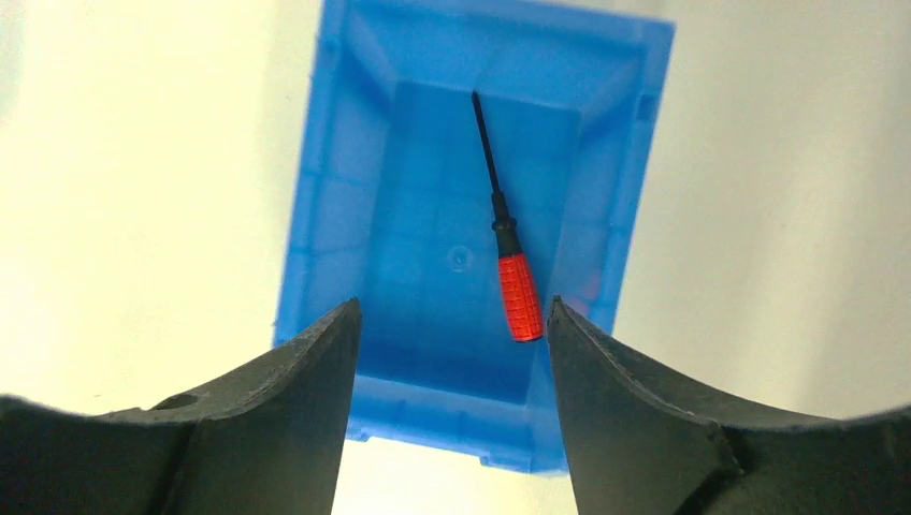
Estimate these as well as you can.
<question>Which direction and how far sideways to align the fingertips with the screwdriver at column 517, row 283 in mm? No need to be exact.</question>
<answer>right 38</answer>
